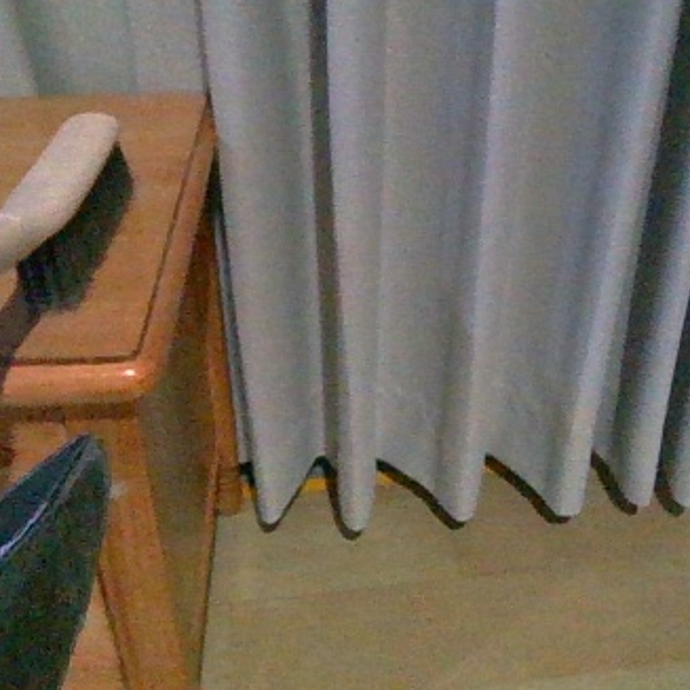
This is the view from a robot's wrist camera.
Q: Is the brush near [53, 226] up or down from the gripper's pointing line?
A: It's down in the gripper's frame.
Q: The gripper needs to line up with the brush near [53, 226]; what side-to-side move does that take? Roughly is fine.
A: Around 18 cm to the left.
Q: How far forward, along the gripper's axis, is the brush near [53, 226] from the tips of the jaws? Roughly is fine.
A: About 31 cm.
